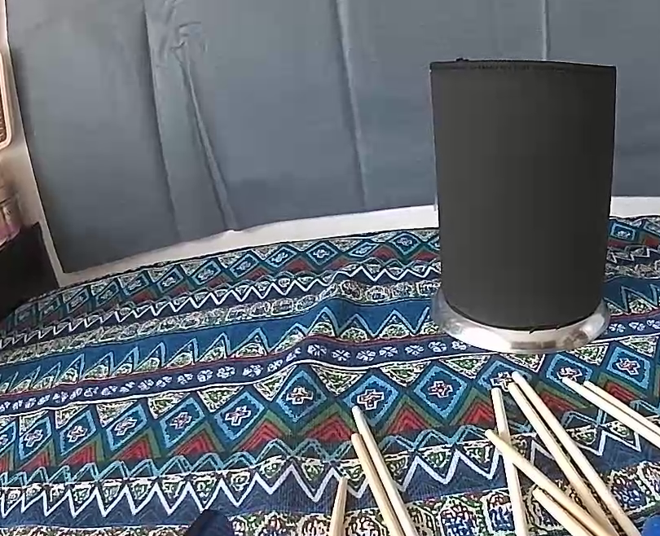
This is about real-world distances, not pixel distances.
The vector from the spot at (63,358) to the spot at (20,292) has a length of 21.5 centimeters.
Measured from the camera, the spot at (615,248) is 40.1 centimeters away.
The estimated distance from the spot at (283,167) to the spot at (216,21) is 17.8 centimeters.
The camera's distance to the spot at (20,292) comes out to 51.3 centimeters.
